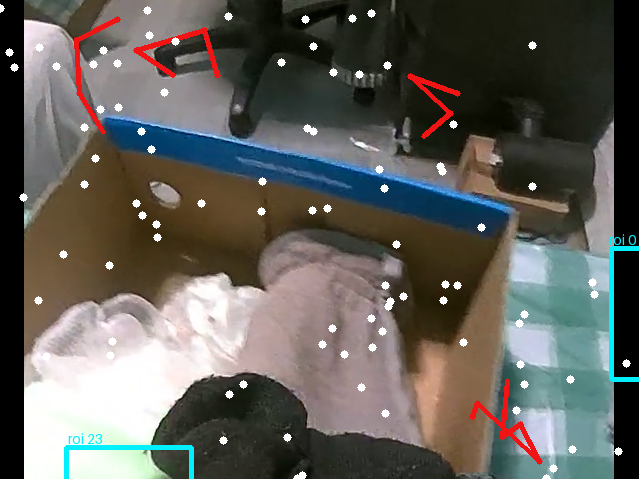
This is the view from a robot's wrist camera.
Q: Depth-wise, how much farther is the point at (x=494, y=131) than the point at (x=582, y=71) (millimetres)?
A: 212
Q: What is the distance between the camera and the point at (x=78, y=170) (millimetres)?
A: 274
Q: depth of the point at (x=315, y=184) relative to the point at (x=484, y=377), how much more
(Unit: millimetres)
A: 54
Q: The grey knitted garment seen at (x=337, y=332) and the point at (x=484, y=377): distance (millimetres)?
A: 72
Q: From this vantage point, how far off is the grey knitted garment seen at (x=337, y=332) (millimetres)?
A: 260
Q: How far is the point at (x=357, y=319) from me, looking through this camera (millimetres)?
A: 273
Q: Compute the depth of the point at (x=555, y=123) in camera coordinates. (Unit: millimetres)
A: 1159
